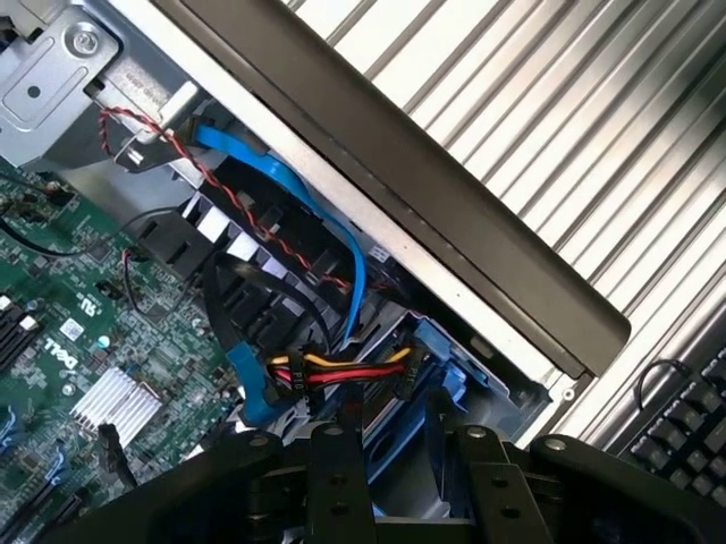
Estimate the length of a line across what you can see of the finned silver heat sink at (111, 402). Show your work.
Real size ~ 4.5 cm
Edges: (92, 385), (141, 429)
Size in the image = sqrt((141 - 92)**2 + (429 - 385)**2) = 66 px
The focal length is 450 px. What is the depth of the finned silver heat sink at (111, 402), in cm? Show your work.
Depth = focal length * real size / size in the image = 450 * 4.5 / 66 = 30.7 cm
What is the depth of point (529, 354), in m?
0.18
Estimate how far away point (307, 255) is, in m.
0.24
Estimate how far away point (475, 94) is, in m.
0.36
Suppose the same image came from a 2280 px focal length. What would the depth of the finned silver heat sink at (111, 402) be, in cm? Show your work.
Depth = focal length * real size / size in the image = 2280 * 4.5 / 66 = 155.5 cm
